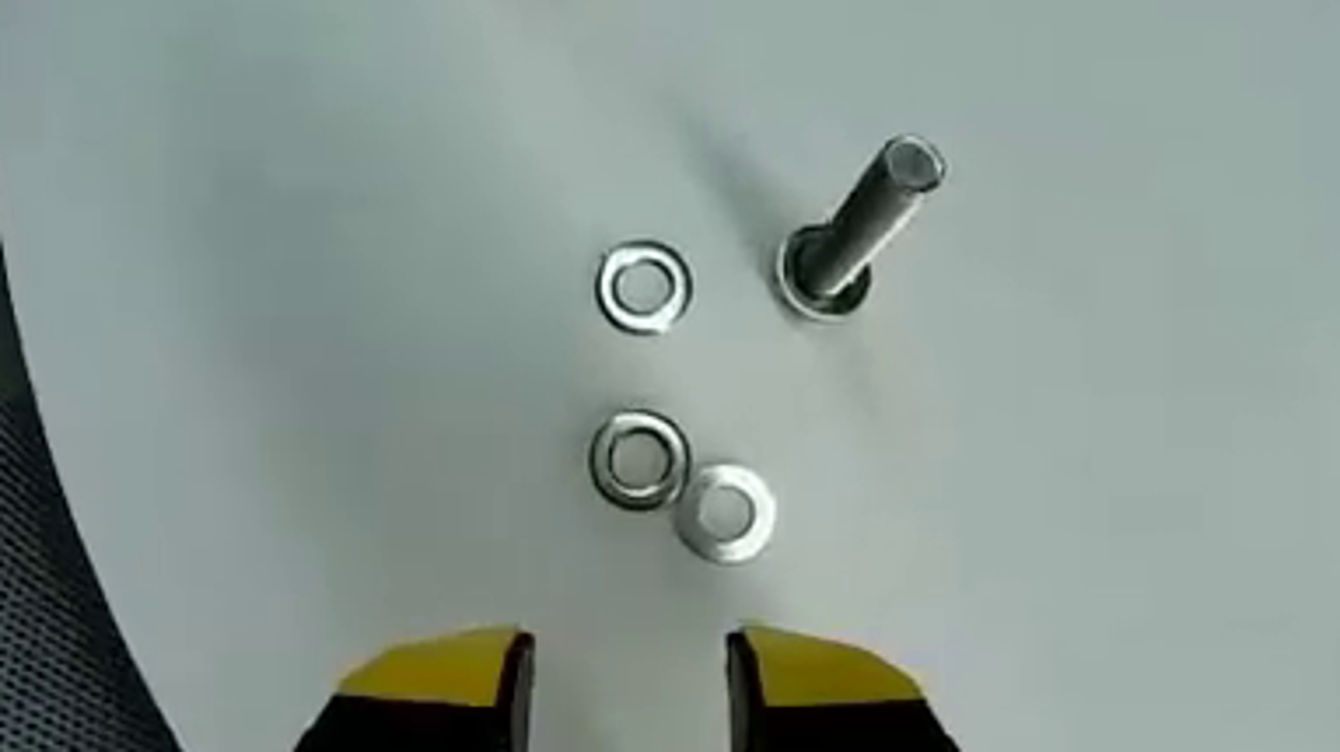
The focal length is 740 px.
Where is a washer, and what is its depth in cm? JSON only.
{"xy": [631, 421], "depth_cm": 14.5}
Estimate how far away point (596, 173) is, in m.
0.157
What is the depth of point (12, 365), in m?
0.160
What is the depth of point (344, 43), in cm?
16.8
